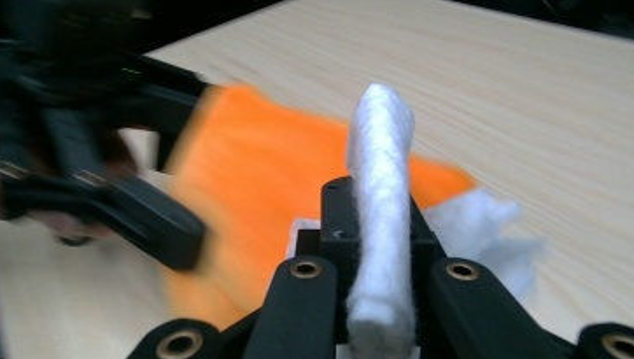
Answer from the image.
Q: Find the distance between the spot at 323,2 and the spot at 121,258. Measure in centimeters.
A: Around 49.5 centimeters.
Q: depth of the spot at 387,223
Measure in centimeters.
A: Around 7.9 centimeters.
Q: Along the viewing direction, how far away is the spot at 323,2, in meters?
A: Around 0.598 meters.
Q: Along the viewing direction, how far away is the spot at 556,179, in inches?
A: Around 10.5 inches.
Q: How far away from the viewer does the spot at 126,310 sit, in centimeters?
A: Around 22.9 centimeters.
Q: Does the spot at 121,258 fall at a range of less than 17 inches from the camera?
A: Yes.
